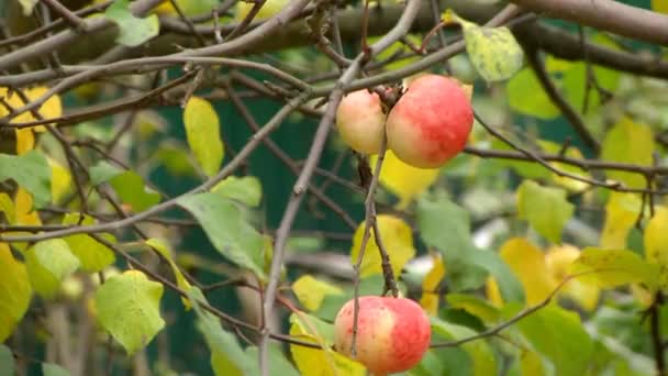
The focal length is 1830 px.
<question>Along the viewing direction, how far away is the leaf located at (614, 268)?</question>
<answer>1384 millimetres</answer>
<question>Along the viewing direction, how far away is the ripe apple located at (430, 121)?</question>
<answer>1133 millimetres</answer>
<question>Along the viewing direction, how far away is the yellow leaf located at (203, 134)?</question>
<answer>1367 millimetres</answer>
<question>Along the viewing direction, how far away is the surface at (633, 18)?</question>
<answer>1230 millimetres</answer>
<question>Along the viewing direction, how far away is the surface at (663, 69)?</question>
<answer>1692 millimetres</answer>
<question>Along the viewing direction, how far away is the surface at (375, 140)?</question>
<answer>1159 millimetres</answer>
